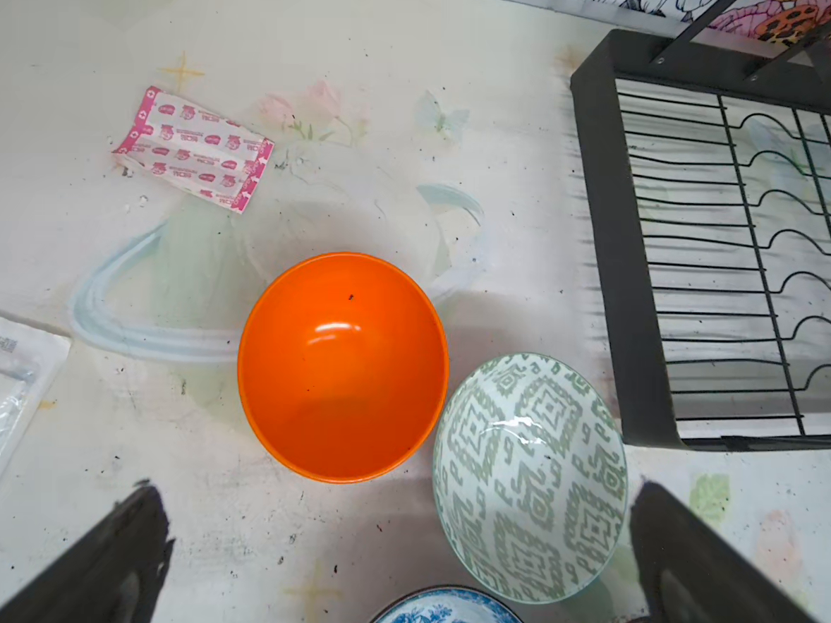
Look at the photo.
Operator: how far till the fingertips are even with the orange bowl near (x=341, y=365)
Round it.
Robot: about 0.18 m
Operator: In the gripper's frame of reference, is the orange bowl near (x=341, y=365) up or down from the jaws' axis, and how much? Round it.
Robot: down 0.11 m
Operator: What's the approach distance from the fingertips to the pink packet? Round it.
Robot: about 0.26 m
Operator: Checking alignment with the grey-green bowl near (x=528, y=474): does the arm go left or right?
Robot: right
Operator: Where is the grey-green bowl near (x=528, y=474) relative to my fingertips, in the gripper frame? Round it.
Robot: right 0.09 m; down 0.18 m; forward 0.15 m
